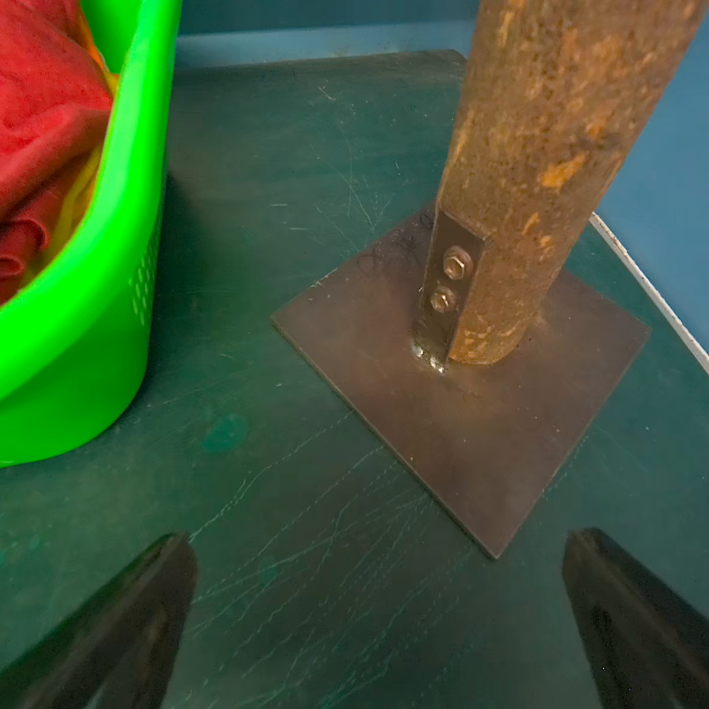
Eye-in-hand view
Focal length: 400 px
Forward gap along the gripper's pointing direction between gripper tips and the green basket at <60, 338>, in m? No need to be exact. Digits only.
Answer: 0.03
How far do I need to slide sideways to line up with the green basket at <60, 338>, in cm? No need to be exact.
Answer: 8 left
